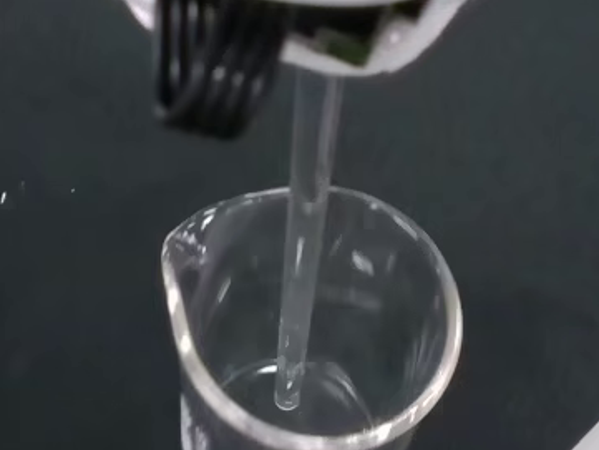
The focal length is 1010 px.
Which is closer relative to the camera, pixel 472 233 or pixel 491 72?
pixel 472 233

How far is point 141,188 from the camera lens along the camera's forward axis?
1.190ft

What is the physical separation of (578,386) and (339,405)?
0.264 ft

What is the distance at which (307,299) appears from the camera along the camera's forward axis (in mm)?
283

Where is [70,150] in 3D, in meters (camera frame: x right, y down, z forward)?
(-0.084, -0.027, 0.368)

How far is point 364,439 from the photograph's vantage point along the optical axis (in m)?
0.222

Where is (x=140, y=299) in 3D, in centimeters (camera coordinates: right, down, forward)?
(-5.4, 2.5, 33.9)

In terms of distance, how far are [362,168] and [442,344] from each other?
150 mm

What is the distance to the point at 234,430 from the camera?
0.729 feet

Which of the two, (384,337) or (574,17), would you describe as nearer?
(384,337)

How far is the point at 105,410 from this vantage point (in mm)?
318

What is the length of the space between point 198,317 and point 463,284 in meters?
0.129

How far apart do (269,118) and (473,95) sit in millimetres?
81

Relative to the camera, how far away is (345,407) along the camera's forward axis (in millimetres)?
320

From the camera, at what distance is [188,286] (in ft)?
0.799

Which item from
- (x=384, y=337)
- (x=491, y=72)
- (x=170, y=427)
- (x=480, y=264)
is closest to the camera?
(x=384, y=337)

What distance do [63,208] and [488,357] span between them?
15.5 cm

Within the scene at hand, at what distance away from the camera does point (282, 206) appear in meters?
0.253

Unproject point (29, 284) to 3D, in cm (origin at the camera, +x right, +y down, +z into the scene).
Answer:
(-9.1, 2.0, 33.8)

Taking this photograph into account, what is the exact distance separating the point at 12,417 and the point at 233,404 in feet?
0.398

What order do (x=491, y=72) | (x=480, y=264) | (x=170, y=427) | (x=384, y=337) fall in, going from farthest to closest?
(x=491, y=72)
(x=480, y=264)
(x=170, y=427)
(x=384, y=337)

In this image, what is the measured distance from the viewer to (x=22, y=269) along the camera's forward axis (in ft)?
1.119

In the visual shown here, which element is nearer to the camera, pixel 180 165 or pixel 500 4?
pixel 180 165
